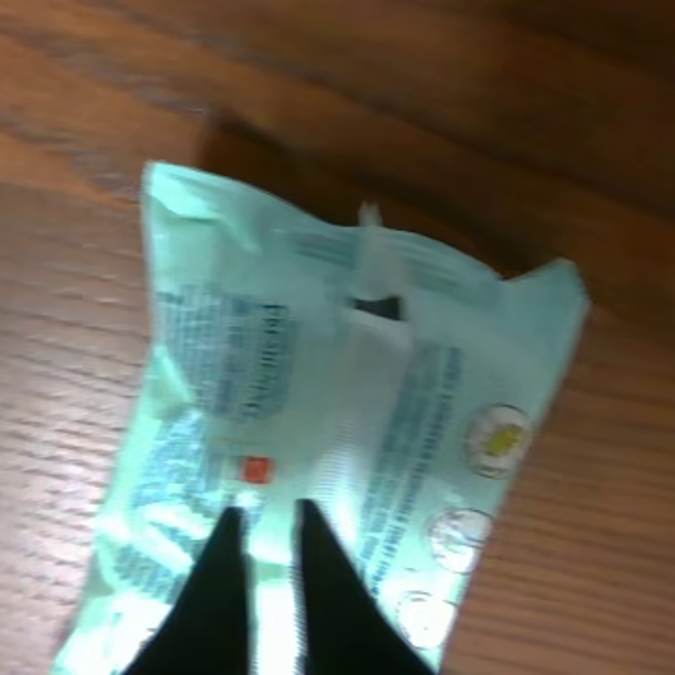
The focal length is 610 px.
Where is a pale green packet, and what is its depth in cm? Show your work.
Location: (314, 400)
Endpoints: (132, 423), (502, 491)
Size in the image = sqrt((502 - 132)**2 + (491 - 423)**2) = 376 px
Physical size ~ 7.9 cm
Distance from the camera = focal length * physical size / size in the image = 610 * 7.9 / 376 = 12.8 cm
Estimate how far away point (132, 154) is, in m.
0.124
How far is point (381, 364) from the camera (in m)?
0.117
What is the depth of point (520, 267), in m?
0.125
